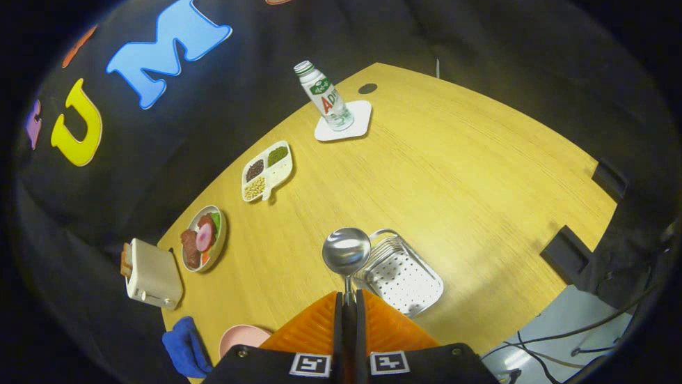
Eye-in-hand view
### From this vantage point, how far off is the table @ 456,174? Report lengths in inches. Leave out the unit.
12.9

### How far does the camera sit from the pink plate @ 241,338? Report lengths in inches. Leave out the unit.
11.7

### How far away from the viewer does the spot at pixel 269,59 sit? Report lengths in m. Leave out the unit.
0.565

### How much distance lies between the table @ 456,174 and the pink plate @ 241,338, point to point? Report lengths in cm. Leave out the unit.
49.0

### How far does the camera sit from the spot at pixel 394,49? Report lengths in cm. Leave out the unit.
68.7

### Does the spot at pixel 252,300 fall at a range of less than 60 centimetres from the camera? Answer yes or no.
Yes

